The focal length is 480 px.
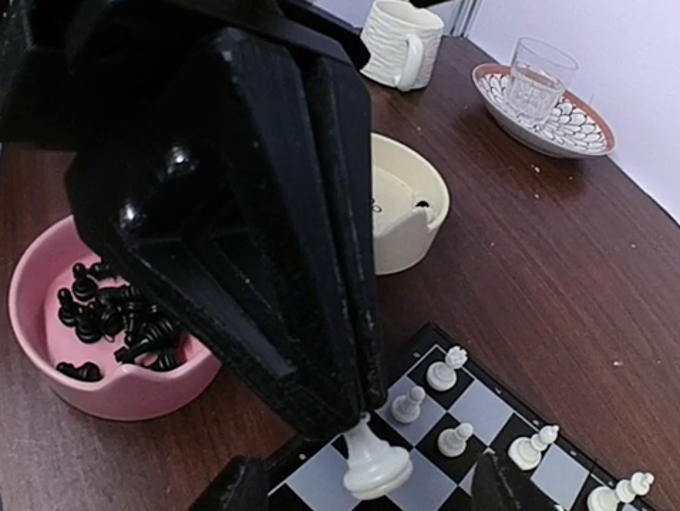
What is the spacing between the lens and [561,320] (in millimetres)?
352

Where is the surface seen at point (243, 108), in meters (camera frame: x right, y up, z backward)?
(-0.016, 0.024, -0.077)

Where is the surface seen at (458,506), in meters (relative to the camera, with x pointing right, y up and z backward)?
(0.059, -0.130, -0.221)

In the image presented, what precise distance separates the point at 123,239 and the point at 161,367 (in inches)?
6.04

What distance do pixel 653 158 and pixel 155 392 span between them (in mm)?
645

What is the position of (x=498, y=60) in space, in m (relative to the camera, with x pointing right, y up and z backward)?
(0.278, 0.341, -0.770)

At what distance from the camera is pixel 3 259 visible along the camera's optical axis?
0.271 metres

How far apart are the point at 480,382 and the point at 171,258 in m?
0.225

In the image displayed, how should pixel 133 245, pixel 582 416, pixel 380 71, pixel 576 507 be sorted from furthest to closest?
pixel 380 71 → pixel 582 416 → pixel 576 507 → pixel 133 245

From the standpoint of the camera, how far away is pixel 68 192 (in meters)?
0.106

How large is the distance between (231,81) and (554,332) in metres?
0.334

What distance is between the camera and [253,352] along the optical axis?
99 millimetres

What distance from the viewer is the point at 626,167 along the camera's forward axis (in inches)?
23.36

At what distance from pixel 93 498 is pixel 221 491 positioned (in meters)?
0.173

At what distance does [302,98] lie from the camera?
9.0 cm

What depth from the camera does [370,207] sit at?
0.107 meters

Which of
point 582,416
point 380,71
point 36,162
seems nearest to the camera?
point 582,416

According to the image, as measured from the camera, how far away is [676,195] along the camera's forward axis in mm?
530

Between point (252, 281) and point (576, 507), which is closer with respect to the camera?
point (252, 281)

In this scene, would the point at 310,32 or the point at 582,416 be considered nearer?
the point at 310,32

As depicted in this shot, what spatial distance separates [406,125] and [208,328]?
439mm

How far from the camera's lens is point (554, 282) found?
38.2 cm

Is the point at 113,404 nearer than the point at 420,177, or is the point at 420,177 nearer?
the point at 113,404
